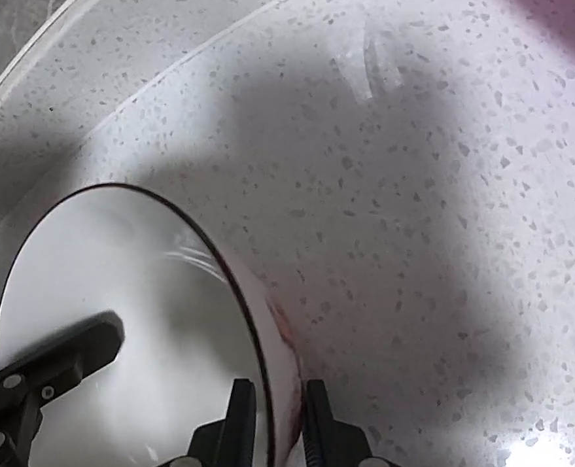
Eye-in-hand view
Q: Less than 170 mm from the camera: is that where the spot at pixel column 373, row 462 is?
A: Yes.
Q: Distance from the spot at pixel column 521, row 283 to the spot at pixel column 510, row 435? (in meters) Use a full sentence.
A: The vector from the spot at pixel column 510, row 435 to the spot at pixel column 521, row 283 has a length of 0.05 m.
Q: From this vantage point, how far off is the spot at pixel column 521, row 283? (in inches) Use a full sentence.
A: The spot at pixel column 521, row 283 sits 4 in from the camera.
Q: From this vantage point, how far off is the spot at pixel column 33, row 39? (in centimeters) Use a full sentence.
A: In camera coordinates, the spot at pixel column 33, row 39 has a depth of 13 cm.
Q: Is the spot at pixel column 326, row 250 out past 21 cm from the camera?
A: No.
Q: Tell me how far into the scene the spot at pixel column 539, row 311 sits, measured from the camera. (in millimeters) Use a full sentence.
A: The spot at pixel column 539, row 311 lies at roughly 101 mm from the camera.
